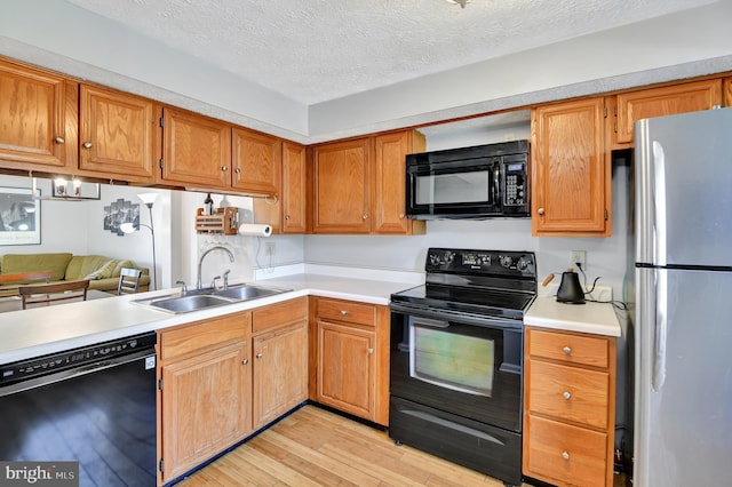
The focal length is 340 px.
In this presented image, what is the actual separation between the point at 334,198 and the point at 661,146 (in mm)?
2050

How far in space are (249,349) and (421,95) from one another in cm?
193

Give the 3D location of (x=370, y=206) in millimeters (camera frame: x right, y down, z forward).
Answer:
(31, -289, 2627)

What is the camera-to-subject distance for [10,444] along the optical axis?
4.05 feet

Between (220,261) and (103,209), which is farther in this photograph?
(103,209)

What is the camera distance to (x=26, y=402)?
125 cm

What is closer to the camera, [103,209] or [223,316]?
[223,316]

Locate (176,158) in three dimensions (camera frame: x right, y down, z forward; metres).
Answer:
(-1.11, -0.50, 1.98)

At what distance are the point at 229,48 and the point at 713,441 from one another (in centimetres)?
278

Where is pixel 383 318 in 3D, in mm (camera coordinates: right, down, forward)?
(115, 487, 2197)

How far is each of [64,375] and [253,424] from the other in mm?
1112

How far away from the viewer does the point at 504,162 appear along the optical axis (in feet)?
6.74

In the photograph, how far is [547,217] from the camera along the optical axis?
1951mm

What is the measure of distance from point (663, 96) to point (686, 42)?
9.7 inches

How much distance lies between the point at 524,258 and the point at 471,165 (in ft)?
2.32

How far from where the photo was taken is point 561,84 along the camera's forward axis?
1.74m

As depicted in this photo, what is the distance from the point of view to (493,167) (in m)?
2.08

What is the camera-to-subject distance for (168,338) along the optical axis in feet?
5.50

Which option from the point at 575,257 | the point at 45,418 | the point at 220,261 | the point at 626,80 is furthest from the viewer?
the point at 220,261

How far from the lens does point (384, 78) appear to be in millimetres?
2182

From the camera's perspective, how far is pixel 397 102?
2252 millimetres

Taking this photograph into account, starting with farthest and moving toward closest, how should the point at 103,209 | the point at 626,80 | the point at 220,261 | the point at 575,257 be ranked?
the point at 103,209, the point at 220,261, the point at 575,257, the point at 626,80

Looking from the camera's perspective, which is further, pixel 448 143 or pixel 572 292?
pixel 448 143
